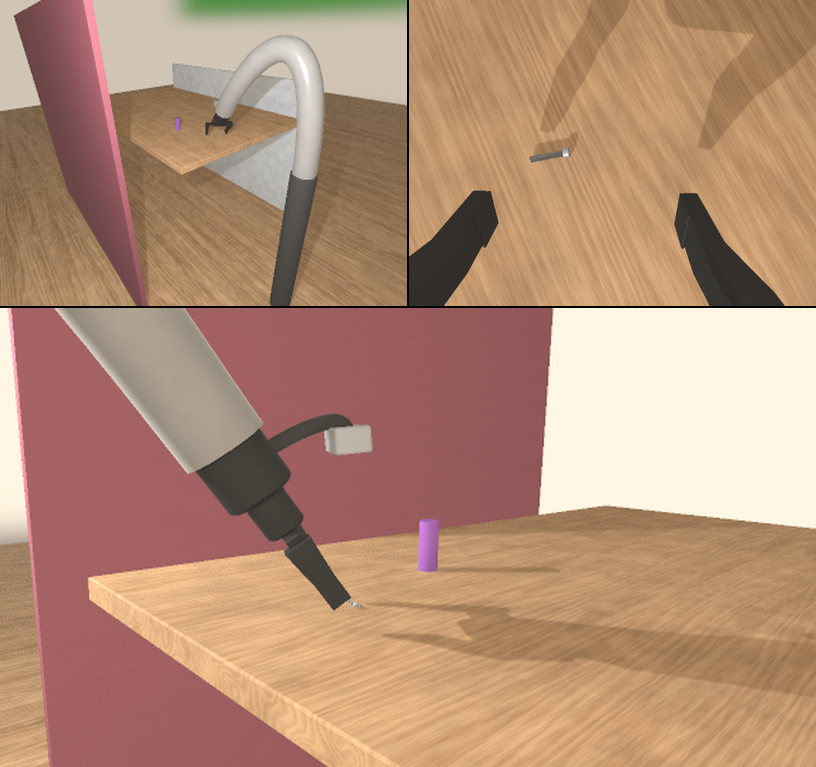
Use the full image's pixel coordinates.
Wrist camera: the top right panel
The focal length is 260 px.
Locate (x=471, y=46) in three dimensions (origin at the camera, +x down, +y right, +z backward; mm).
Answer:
(-69, -91, -169)

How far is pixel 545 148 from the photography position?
16.0cm

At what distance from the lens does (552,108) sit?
0.162m

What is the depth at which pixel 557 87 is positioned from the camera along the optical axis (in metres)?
0.164

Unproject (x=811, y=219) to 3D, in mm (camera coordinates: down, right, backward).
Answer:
(39, 115, -150)

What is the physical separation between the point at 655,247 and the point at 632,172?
0.149 ft

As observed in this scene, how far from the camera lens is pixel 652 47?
165 millimetres

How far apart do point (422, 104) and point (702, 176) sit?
0.592ft

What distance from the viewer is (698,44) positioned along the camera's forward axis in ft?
0.538

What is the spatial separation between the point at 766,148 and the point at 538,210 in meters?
0.142

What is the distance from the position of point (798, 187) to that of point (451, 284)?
0.180 m

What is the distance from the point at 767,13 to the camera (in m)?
0.165

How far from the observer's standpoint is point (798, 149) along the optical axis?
0.508 feet

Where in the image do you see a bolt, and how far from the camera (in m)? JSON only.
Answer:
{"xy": [552, 155], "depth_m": 0.154}

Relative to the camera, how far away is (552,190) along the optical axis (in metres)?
0.157
